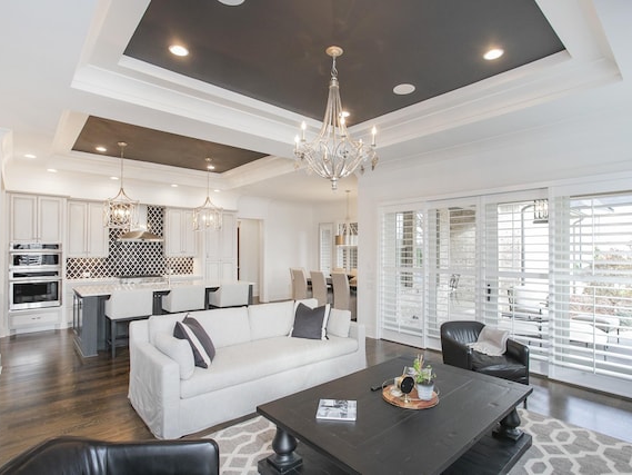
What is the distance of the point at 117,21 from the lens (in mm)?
2612

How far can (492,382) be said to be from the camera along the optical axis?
110 inches

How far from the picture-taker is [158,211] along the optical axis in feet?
27.9

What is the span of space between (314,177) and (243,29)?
13.9ft

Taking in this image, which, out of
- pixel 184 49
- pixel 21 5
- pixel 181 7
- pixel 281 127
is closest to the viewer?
pixel 21 5

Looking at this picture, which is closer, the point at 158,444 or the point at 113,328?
the point at 158,444

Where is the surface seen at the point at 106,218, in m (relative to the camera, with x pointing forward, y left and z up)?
(6.44, 3.68, 0.33)

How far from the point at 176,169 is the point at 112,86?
4.31 m

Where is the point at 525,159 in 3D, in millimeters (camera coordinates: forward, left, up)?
(4271, -2570, 950)

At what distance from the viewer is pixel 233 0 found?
2428mm

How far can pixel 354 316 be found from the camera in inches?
300

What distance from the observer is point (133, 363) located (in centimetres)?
345

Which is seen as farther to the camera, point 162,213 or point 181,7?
point 162,213

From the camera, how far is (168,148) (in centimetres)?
610

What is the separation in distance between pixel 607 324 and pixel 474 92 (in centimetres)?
277

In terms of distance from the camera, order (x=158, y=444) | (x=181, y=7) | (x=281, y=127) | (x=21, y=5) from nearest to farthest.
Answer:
(x=158, y=444) → (x=21, y=5) → (x=181, y=7) → (x=281, y=127)

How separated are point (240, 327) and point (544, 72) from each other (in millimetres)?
3963

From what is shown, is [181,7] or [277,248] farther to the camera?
[277,248]

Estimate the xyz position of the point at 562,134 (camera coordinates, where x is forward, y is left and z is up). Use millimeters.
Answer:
(3946, -2799, 1171)

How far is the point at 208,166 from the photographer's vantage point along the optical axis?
7446 mm

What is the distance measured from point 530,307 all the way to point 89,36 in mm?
5123

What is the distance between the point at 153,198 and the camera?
8.08 m

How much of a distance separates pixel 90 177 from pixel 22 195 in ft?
3.61
